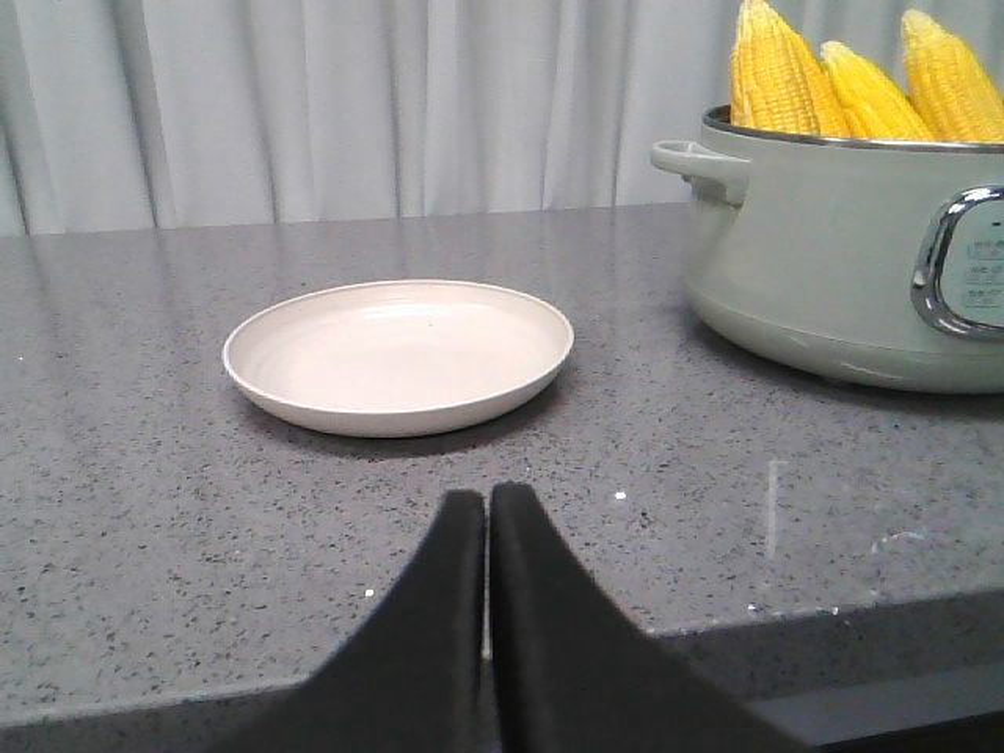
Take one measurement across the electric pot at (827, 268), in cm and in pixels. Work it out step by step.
True size ≈ 12.3 cm
Edge pixels: (813, 372), (845, 139)
Apparent size = √((845 − 813)² + (372 − 139)²) = 235 px
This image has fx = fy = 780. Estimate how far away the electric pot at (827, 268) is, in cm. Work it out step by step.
Distance from the camera = focal length × true size ÷ apparent size = 780 × 12.3 ÷ 235 = 40.8 cm
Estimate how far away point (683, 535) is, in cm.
31.8
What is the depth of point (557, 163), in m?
0.854
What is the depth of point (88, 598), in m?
0.289
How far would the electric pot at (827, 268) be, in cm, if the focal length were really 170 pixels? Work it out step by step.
Distance from the camera = focal length × true size ÷ apparent size = 170 × 12.3 ÷ 235 = 8.9 cm
